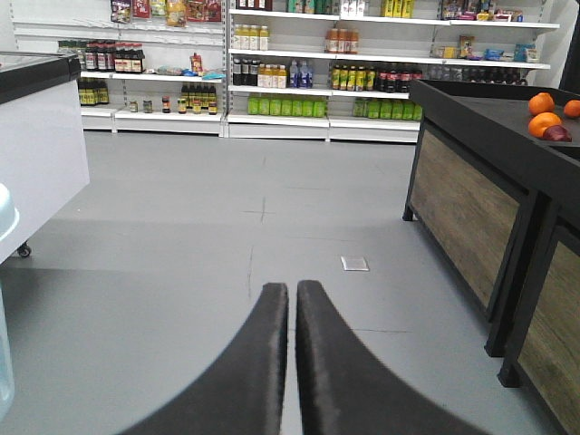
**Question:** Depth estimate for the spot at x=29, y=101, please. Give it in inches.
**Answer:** It's about 55.5in away.

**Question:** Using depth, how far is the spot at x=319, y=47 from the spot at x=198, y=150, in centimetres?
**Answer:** About 151.0cm.

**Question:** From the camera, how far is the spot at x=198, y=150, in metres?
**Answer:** 3.559m, roughly.

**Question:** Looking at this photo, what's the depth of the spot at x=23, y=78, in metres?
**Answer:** Approximately 1.362m.

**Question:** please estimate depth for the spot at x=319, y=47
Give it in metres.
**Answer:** Roughly 4.093m from the viewpoint.

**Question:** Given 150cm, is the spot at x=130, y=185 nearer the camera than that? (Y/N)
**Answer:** N.

